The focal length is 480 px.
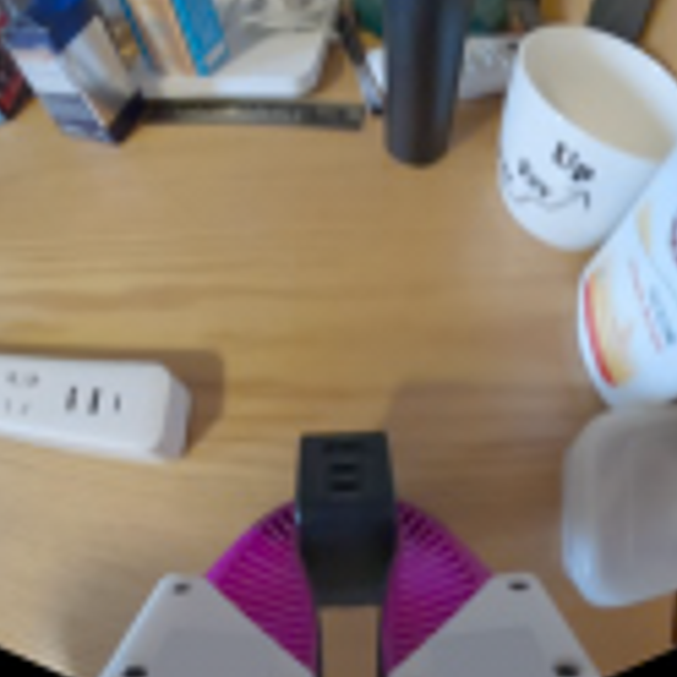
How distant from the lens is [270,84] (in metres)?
0.275

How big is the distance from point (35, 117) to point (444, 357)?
1.270ft

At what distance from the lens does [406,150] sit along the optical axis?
0.835 feet

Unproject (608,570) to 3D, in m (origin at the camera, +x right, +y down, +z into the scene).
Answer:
(0.104, 0.091, 0.146)

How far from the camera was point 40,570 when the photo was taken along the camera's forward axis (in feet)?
0.651

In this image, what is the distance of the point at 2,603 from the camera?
19.0 cm

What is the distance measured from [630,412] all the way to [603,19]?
220mm

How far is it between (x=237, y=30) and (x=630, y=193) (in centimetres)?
26.6

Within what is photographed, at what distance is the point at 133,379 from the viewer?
20.3cm

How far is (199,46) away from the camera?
9.94 inches

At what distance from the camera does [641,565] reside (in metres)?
0.144

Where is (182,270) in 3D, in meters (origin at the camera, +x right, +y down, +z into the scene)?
(-0.086, -0.037, 0.253)

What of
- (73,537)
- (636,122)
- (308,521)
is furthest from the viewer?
(73,537)

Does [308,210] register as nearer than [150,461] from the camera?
No

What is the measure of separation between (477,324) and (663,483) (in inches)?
4.72

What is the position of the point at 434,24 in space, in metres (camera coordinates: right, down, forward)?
(0.042, -0.136, 0.173)

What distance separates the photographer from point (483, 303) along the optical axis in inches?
9.25

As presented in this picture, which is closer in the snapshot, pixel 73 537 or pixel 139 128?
pixel 73 537

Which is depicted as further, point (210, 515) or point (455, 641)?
point (210, 515)

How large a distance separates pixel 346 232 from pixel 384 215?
0.077 feet

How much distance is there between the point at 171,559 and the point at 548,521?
17.8cm

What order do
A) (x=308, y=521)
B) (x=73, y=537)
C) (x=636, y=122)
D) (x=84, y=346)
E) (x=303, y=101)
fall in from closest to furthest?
(x=308, y=521) < (x=636, y=122) < (x=73, y=537) < (x=84, y=346) < (x=303, y=101)

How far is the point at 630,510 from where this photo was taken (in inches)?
6.08
